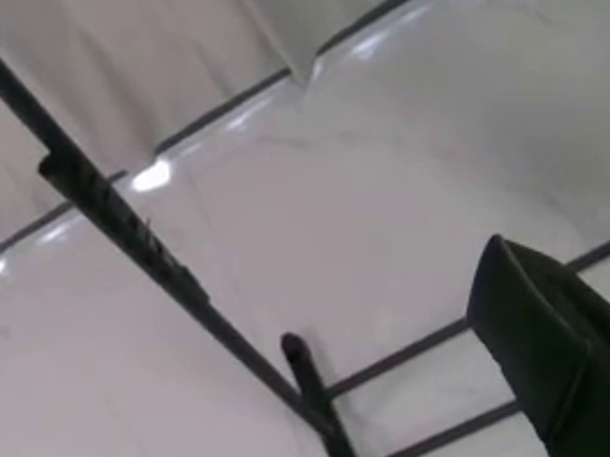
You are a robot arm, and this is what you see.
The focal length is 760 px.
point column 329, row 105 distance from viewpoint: 1.59 m
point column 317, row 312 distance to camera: 1.34 m
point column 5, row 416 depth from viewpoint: 1.41 m
